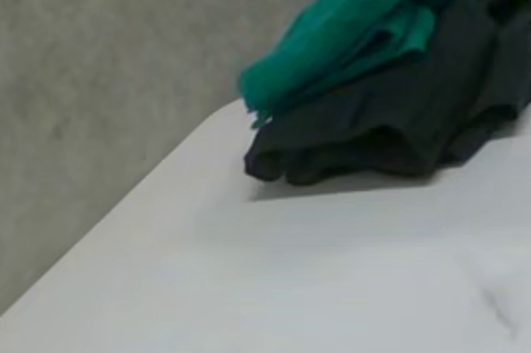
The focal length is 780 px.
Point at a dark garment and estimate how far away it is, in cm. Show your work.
Position in the image: (409, 119)
Edge pixels: (381, 71), (443, 165)
Size in the image = √((443 − 381)² + (165 − 71)²) = 113 px
Real size ≈ 8.4 cm
Depth = focal length × real size / size in the image = 780 × 8.4 / 113 = 58.0 cm
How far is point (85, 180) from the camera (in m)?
0.847
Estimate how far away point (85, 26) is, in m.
0.893
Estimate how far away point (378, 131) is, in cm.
56.7
